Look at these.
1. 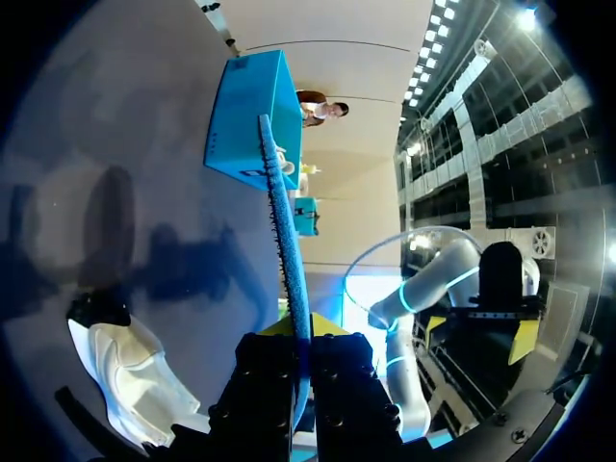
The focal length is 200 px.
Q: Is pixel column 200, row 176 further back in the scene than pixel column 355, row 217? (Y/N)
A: N
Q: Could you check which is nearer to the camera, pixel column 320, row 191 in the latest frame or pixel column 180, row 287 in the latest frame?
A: It's pixel column 180, row 287 in the latest frame.
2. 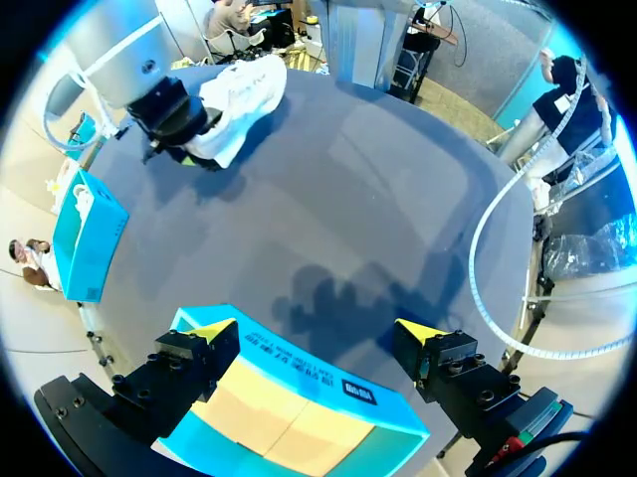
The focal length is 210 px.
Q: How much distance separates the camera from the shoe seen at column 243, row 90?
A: The depth is 0.29 meters.
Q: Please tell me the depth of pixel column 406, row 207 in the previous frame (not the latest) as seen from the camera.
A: About 6.33 meters.
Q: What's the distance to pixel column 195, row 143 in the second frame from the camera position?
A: 0.28 meters from the camera.
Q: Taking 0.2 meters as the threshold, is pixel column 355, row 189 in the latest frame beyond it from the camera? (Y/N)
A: Y
